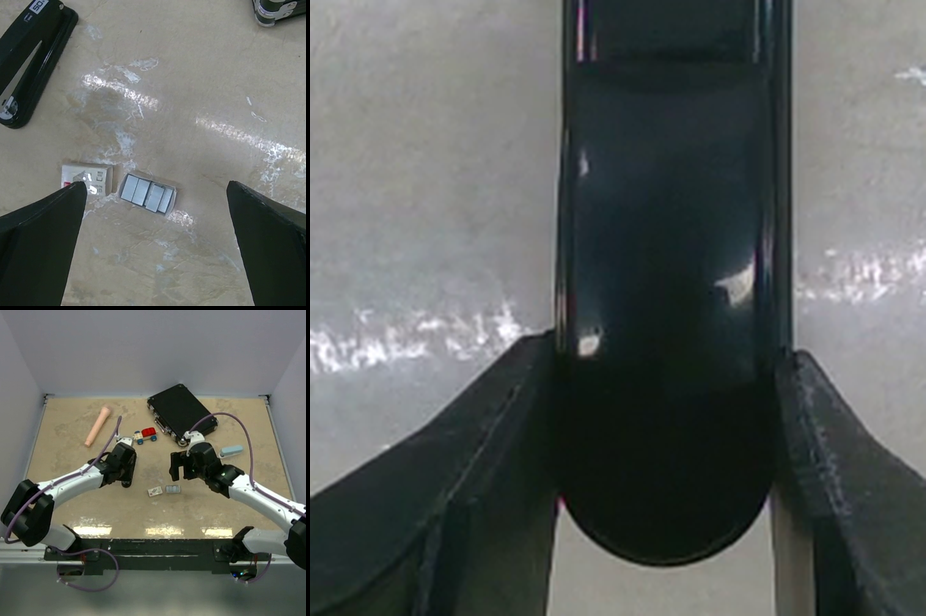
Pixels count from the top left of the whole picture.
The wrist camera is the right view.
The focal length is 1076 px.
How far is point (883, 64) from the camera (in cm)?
19.5
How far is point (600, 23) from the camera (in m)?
0.139
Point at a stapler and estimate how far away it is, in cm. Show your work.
Position in the image: (674, 20)
Edges: (564, 45), (789, 45)
Size in pixels = 789 - 564 = 225 px
Physical size: about 3.0 cm
Distance from the camera = focal length * physical size / size in pixels = 1076 * 3.0 / 225 = 14.3 cm
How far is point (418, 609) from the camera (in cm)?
6.9
